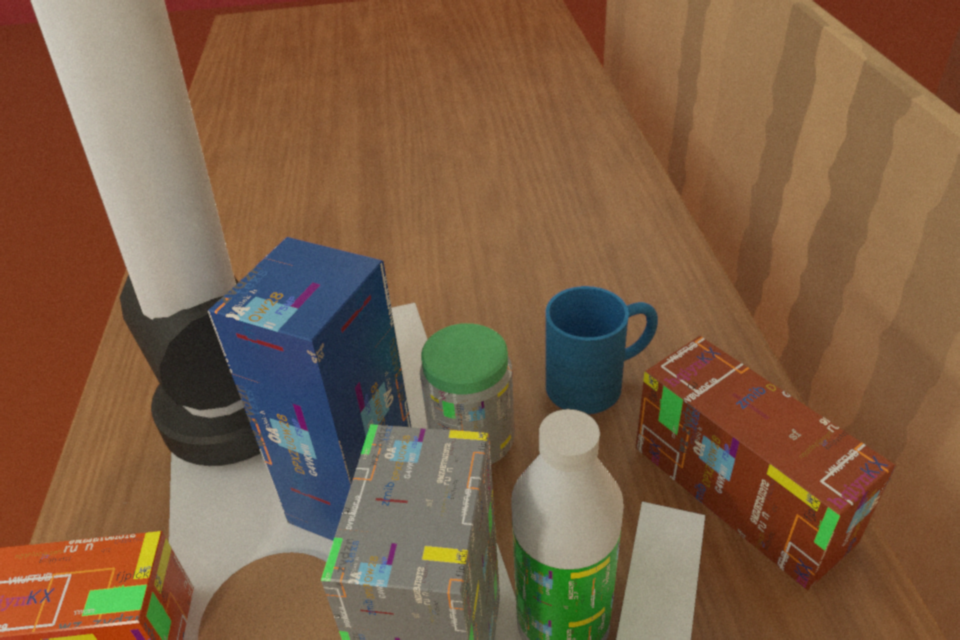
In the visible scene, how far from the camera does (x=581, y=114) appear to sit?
1051 millimetres

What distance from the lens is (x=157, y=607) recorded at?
48.5 centimetres

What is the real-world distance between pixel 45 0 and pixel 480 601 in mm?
401

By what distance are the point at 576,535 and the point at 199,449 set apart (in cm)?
34.1

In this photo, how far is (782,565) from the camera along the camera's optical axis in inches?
21.00

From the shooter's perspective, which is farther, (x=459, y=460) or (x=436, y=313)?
(x=436, y=313)

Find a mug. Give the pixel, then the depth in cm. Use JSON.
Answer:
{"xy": [594, 360], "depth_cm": 61.0}

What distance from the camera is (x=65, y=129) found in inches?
110.73

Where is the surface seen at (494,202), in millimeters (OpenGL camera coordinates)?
(17, 136, -901)

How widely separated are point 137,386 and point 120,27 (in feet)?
1.210

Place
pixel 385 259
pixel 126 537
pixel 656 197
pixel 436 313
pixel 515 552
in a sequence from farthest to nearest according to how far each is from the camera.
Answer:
1. pixel 656 197
2. pixel 385 259
3. pixel 436 313
4. pixel 126 537
5. pixel 515 552

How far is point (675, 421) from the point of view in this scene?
561 millimetres

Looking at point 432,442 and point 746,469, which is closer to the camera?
point 432,442

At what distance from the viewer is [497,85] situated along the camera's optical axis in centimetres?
113.2

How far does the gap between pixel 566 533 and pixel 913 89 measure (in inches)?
19.57

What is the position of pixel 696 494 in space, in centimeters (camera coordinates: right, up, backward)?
(16.1, -13.0, -58.0)

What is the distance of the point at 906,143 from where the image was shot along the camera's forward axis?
2.125 ft

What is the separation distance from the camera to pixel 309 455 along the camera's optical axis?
1.654 ft
